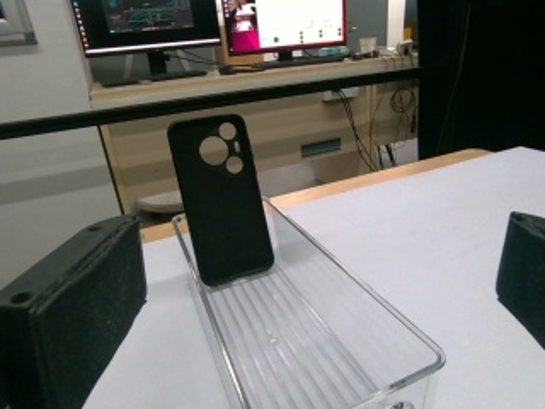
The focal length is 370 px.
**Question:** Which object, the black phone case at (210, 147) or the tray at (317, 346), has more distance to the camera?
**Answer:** black phone case

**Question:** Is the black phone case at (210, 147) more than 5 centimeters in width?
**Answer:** yes

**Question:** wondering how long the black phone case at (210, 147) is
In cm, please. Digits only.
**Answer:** 16.3

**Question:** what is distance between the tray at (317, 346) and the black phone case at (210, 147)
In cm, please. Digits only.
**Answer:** 21.8

